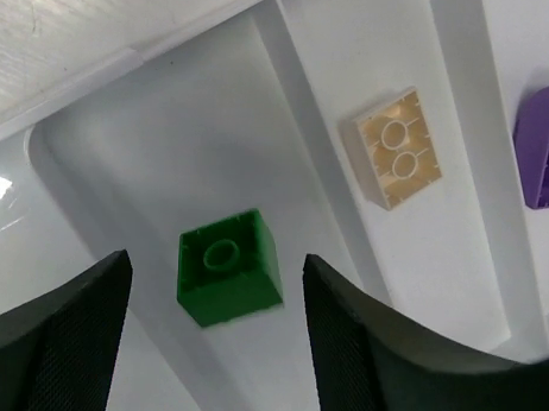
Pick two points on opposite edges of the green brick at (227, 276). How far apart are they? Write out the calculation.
Real size ≈ 3.2 cm
Edges: (211, 224), (239, 316)
Size in pixels = √((239 - 211)² + (316 - 224)²) = 96 px
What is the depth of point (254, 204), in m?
0.221
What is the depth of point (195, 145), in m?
0.203
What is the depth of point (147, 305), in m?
0.222
